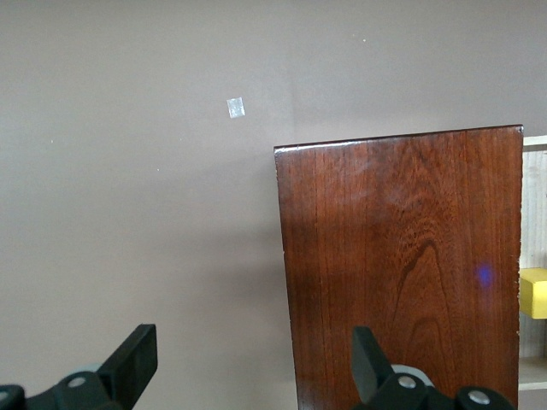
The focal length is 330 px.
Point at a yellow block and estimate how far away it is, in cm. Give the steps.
Position in the image: (534, 292)
Endpoints: (533, 267), (533, 319)
Span in the image = 319 - 267 = 52 px
Physical span: about 7.1 cm
Depth = focal length * physical span / span in the image = 330 * 7.1 / 52 = 45.1 cm
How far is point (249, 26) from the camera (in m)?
0.52
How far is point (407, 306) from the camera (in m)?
0.36
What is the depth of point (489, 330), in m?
0.37
